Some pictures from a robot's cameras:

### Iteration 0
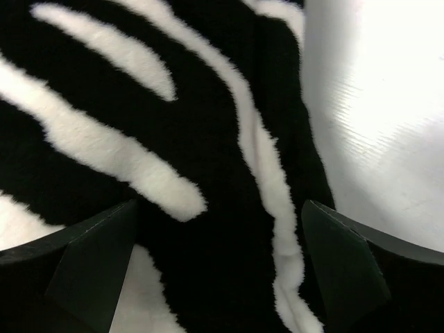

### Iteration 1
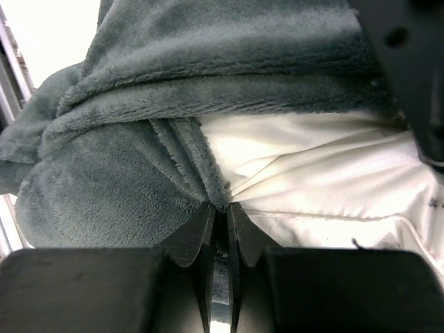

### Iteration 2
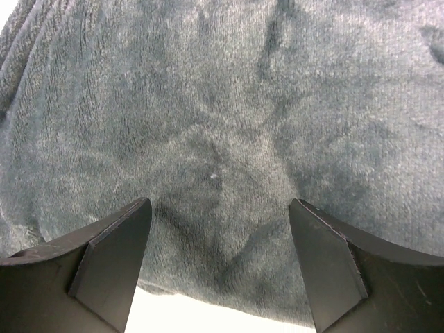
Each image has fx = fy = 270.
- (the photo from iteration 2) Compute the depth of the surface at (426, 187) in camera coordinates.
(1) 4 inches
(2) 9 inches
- (1)

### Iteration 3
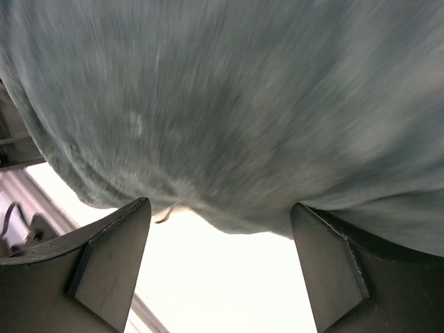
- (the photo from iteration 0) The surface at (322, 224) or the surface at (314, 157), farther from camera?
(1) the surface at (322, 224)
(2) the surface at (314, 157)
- (2)
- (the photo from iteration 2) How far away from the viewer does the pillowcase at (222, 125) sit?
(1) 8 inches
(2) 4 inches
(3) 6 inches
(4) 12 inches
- (3)
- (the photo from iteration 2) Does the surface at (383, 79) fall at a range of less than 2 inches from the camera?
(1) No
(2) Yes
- (1)
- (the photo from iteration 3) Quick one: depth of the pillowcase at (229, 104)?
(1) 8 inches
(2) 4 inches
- (2)
